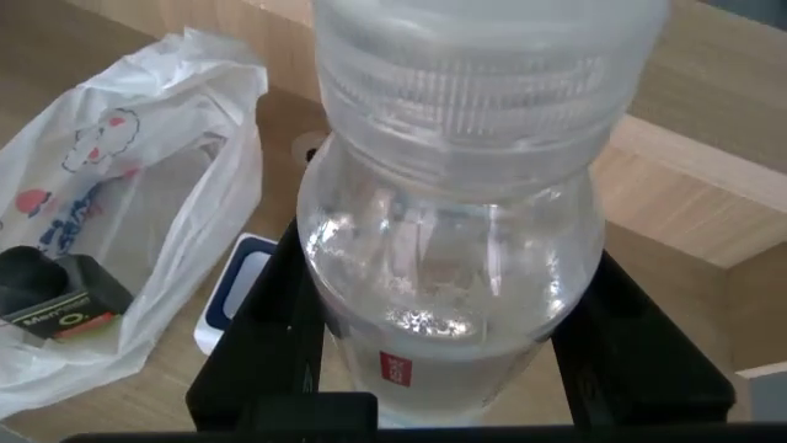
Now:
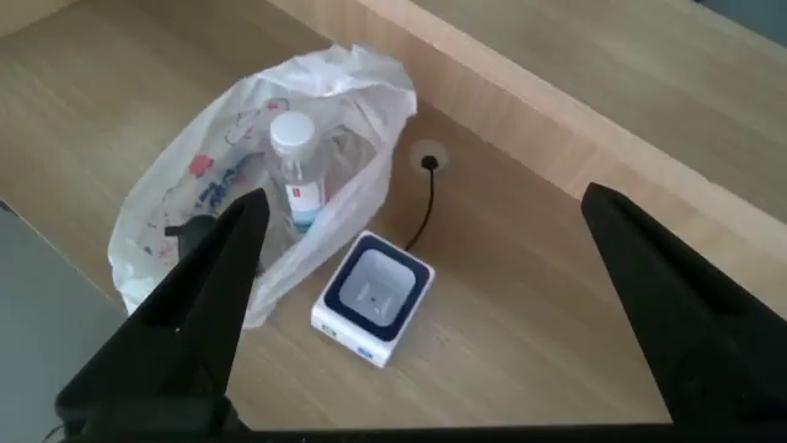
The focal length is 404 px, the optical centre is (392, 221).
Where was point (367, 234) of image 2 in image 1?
[246, 236]
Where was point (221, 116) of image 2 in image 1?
[50, 139]
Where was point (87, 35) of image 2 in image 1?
out of view
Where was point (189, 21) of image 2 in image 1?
[1, 44]
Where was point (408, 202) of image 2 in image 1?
[293, 196]
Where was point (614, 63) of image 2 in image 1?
out of view
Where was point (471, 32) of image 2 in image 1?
out of view
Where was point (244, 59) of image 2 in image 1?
[78, 78]
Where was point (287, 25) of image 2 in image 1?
[127, 36]
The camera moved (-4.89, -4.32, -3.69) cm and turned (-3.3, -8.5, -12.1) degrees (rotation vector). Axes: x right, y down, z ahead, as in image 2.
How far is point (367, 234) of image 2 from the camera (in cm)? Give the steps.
In image 1: (246, 236)
Lens distortion: small
With the camera's turn undone = (246, 236) rotated by (3.3, 8.5, 12.1) degrees = (313, 189)
Shift in x = 313 − 367 = -54 px
Pixels from centre = 313 − 392 = -79 px
Depth = (focal length × move right − pixels from centre × move ahead) ÷ shift = (404 × (-4.89) − (-79) × (-3.69)) ÷ (-54) = (-1975.56 − 291.51) ÷ (-54) = -2267.07 ÷ (-54) = 42.0 cm
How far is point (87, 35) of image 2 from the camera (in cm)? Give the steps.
In image 1: out of view, so can't triangulate
Depth by eye ≈ 52.3 cm
